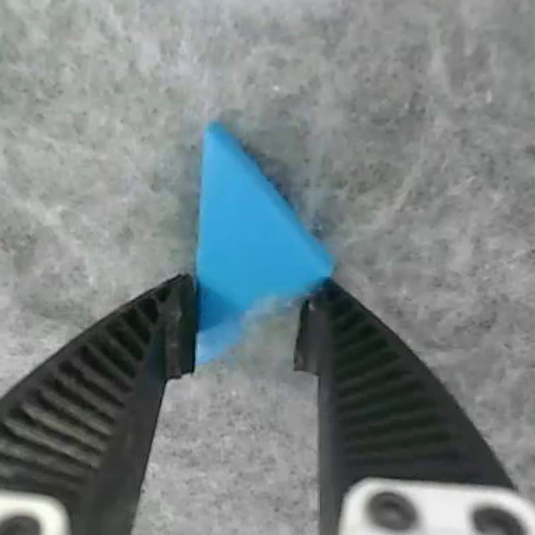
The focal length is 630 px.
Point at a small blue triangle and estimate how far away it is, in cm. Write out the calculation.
Location: (247, 233)
Edge pixels: (197, 243), (322, 243)
Span in the image = 322 - 197 = 125 px
True span: about 2.3 cm
Distance from the camera = focal length * true span / span in the image = 630 * 2.3 / 125 = 11.6 cm
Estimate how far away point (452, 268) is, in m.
0.123
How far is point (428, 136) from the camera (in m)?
0.116
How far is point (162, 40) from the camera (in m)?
0.111
